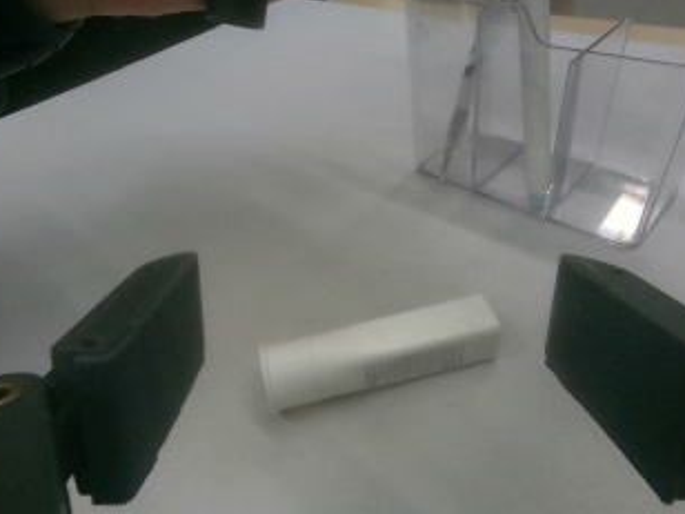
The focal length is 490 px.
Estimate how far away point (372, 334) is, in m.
0.180
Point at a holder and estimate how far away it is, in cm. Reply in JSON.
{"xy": [566, 96], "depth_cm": 20.0}
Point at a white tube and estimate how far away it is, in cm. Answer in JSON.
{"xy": [421, 341], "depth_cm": 17.6}
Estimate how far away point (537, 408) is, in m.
0.172
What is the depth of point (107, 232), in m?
0.293
